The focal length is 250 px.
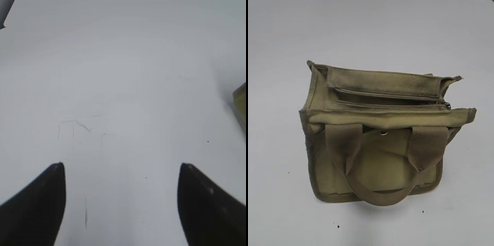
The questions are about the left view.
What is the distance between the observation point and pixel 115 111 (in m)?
0.46

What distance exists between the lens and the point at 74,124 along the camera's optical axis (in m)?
0.43

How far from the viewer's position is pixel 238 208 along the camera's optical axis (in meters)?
0.08

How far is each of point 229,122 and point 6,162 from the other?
37.1cm

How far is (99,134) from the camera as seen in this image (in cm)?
42.3

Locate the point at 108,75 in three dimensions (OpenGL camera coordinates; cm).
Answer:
(-2.9, 9.7, -51.3)

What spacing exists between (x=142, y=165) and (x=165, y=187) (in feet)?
0.15

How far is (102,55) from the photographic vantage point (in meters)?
0.56

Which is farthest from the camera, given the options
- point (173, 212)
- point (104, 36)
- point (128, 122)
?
point (104, 36)

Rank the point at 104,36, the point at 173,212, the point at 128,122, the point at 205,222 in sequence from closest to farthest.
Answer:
the point at 205,222, the point at 173,212, the point at 128,122, the point at 104,36

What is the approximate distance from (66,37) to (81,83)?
16.7 cm

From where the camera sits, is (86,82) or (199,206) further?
(86,82)

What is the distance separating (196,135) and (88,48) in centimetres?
31.1

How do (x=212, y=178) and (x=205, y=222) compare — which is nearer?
(x=205, y=222)

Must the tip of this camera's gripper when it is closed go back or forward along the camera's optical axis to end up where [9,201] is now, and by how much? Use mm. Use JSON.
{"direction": "back", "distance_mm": 37}

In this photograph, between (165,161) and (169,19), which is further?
(169,19)

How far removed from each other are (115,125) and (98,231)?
17.2cm

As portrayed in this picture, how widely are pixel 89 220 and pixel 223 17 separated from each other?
594 mm

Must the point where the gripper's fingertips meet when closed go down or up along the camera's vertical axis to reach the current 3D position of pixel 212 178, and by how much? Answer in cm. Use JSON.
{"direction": "down", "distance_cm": 5.3}

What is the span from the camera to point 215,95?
0.48m

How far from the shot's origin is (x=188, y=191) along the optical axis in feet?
0.34

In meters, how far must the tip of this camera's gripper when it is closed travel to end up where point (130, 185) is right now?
0.26

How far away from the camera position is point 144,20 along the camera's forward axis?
650 mm

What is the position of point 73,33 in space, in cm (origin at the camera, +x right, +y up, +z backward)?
(-12.0, 21.6, -60.5)

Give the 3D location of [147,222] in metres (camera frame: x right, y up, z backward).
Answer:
(0.032, -0.130, -0.338)

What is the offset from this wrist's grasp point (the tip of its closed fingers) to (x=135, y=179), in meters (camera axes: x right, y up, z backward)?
(0.020, -0.055, -0.253)

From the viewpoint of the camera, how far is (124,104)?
46.6cm
